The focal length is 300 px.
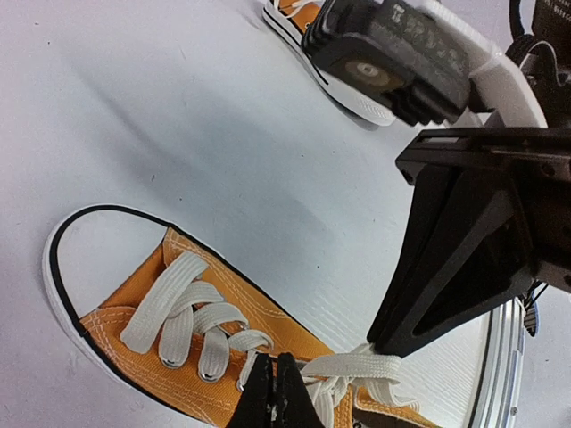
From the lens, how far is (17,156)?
0.15 meters

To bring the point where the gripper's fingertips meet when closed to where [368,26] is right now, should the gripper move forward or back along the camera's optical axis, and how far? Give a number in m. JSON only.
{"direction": "back", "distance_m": 0.028}

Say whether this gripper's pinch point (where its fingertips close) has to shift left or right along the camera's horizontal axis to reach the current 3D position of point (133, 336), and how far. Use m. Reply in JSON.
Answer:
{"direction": "left", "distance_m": 0.056}

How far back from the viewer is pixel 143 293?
118 millimetres

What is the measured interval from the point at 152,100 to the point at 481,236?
240mm

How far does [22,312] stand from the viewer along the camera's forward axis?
0.12 m

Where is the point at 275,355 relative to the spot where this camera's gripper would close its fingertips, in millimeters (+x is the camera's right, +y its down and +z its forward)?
(-2, 14, 32)

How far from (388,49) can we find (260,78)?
25.6cm

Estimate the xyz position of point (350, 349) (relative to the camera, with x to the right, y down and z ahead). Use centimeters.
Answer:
(5.3, 10.3, 20.2)

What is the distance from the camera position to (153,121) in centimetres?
21.4

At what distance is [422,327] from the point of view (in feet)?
0.36

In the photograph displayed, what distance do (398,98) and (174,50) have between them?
10.07 inches

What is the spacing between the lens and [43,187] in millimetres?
153

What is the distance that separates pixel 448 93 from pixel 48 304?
0.661 feet

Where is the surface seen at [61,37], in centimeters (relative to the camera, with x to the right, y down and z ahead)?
(-20.6, -16.2, 20.6)

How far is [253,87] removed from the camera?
11.33 inches

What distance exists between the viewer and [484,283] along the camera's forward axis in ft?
0.36

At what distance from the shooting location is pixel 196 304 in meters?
0.12

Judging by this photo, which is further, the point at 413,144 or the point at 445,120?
the point at 413,144

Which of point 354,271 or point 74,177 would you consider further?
point 354,271

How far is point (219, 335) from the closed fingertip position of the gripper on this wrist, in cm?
3.4

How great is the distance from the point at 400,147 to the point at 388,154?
3.9 centimetres

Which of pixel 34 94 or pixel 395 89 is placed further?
pixel 34 94

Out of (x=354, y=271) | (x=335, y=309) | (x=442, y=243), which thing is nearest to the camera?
(x=442, y=243)

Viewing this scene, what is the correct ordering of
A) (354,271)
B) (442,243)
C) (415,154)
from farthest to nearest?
(354,271)
(415,154)
(442,243)

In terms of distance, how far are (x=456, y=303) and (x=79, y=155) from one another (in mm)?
233

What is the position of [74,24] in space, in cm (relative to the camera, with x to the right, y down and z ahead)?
(-20.6, -18.6, 22.0)
